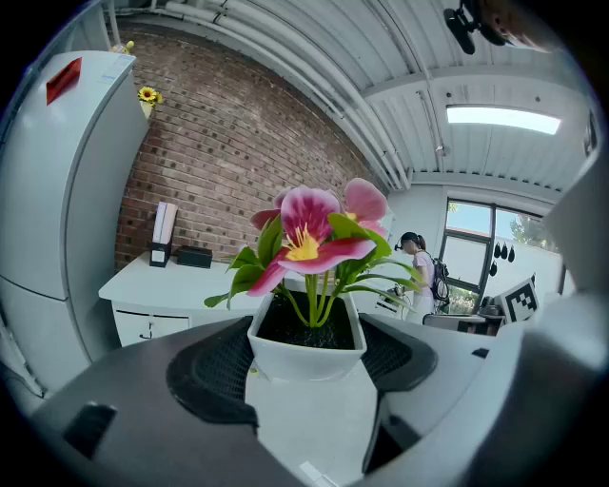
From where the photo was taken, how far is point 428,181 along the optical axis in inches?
77.68

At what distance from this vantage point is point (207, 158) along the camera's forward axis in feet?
2.576

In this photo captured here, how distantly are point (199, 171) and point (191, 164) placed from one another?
0.074m

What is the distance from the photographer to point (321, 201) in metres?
0.097

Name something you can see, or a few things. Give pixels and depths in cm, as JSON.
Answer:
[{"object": "pot", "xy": [306, 353], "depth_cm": 7.2}]

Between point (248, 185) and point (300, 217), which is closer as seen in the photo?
point (300, 217)

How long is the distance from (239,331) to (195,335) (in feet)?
0.088

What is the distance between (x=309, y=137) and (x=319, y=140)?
0.133 metres

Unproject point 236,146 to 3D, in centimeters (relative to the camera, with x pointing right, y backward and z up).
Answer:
(-50.3, -88.3, 71.3)

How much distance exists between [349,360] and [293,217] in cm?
10.1

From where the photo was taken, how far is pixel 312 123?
1.233 m

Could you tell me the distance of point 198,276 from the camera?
64.8 cm

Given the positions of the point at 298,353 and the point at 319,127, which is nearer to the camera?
the point at 298,353

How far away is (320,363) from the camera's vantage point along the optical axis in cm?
7.6

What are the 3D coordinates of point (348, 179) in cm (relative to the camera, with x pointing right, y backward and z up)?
(57.3, -173.2, 83.6)

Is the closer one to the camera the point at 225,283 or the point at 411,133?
the point at 225,283

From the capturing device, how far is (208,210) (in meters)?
0.871

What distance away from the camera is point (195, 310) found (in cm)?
41.0
